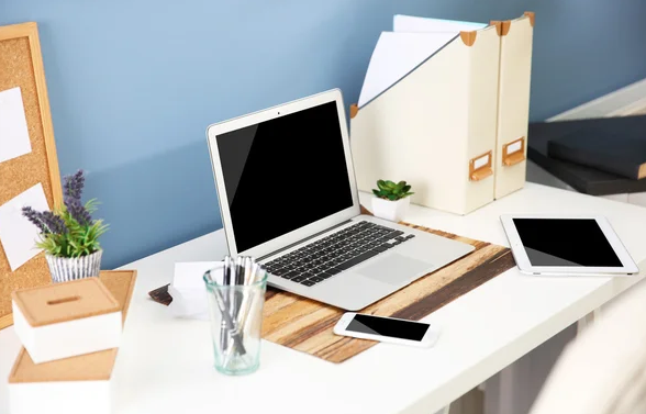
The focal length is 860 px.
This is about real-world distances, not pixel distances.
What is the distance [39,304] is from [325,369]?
355 millimetres

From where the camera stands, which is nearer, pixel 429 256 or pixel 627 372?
pixel 627 372

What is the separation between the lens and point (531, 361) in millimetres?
1788

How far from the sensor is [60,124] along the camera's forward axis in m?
1.34

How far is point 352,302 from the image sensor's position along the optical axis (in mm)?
1235

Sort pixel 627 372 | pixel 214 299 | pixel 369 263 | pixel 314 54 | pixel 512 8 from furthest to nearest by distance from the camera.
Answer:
pixel 512 8
pixel 314 54
pixel 369 263
pixel 214 299
pixel 627 372

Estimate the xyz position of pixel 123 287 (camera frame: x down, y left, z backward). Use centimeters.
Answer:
(11, 28, -119)

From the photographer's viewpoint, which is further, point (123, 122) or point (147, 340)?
point (123, 122)

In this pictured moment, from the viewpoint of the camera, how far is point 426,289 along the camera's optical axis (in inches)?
50.9

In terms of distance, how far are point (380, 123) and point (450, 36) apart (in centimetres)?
23

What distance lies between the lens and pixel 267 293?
1.30m

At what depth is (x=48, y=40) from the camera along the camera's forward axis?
4.24 ft

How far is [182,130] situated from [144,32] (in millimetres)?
190

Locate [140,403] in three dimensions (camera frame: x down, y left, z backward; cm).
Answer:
(23, 21, -101)

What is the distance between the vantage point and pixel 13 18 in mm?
1240

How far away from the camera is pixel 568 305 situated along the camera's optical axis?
1.23 meters

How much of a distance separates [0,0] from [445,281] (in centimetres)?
77

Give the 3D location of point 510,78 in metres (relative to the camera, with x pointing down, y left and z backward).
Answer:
(-0.24, -0.35, -1.60)

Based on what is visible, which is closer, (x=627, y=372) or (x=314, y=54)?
(x=627, y=372)

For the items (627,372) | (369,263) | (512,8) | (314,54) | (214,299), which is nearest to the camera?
(627,372)

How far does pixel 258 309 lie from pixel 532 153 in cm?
119

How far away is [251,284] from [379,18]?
0.94m

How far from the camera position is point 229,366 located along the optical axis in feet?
3.52
